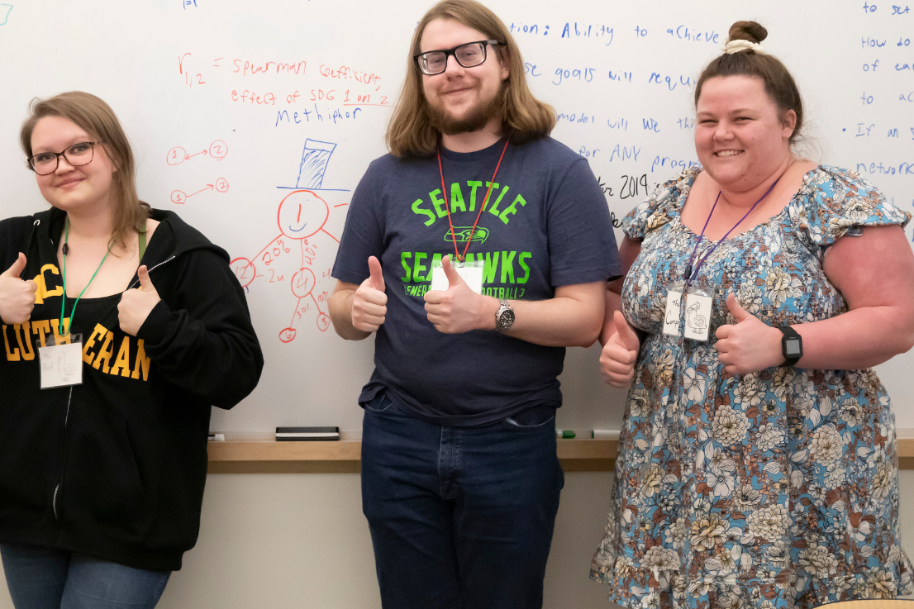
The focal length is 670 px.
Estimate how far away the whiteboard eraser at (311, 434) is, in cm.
192.9
